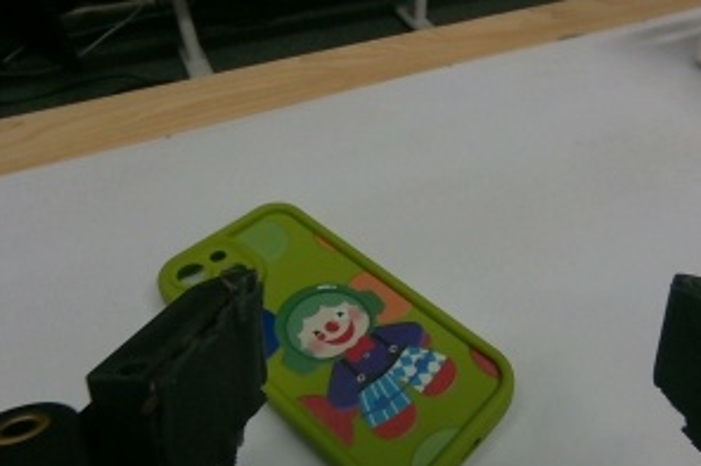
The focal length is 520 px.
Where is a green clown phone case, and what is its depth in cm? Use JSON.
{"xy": [387, 386], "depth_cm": 19.6}
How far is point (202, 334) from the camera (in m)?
0.08
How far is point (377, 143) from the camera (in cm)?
31.2
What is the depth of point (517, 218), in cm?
27.5
